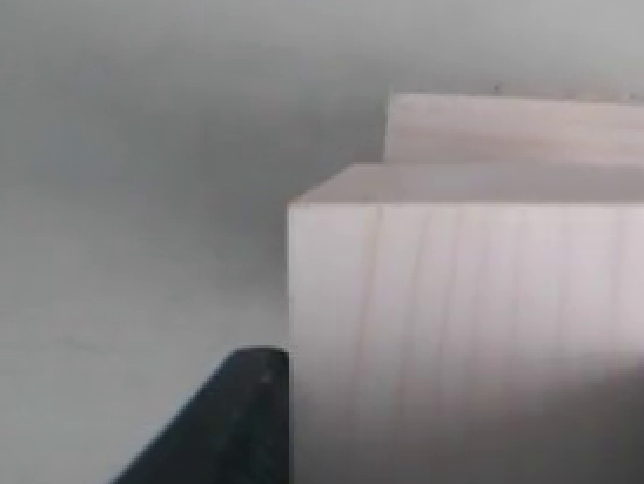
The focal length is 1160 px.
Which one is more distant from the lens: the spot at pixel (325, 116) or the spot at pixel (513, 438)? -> The farther one is the spot at pixel (325, 116).
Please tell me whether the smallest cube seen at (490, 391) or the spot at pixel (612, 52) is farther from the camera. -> The spot at pixel (612, 52) is the more distant one.
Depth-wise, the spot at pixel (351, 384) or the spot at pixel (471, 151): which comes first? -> Looks like the spot at pixel (351, 384).
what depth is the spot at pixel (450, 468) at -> Close to 11.3 cm.
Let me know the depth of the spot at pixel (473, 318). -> Estimated at 11.2 cm.
